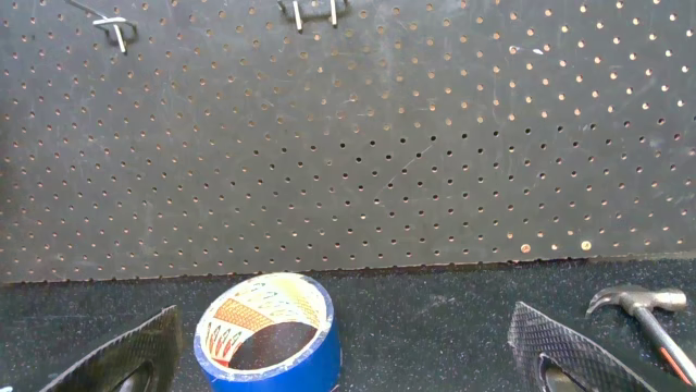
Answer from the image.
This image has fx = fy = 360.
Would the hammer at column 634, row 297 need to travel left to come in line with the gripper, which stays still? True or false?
True
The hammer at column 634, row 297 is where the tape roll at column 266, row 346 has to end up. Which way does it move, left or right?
Right
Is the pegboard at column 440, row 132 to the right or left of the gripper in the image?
Right
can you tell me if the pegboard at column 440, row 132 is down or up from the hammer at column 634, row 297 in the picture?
Up
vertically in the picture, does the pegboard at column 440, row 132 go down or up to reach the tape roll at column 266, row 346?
Down
